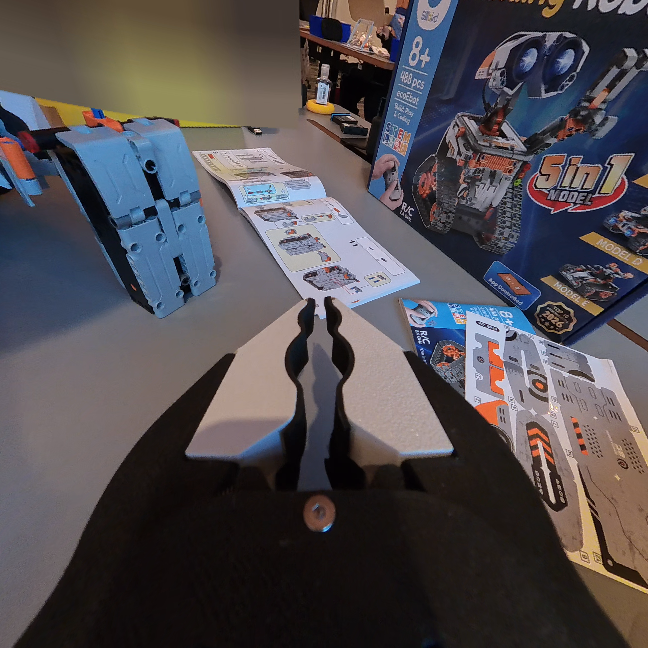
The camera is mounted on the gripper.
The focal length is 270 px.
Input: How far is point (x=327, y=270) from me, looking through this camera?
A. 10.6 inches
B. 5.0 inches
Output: A
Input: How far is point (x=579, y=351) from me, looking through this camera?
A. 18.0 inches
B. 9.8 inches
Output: B
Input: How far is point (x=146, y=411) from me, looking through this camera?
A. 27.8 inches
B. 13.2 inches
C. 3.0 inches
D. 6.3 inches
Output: D
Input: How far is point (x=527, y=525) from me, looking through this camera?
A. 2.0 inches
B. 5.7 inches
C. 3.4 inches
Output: A
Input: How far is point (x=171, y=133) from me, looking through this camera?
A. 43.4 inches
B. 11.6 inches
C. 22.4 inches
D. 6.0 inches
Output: D
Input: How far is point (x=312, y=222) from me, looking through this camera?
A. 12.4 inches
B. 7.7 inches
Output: A
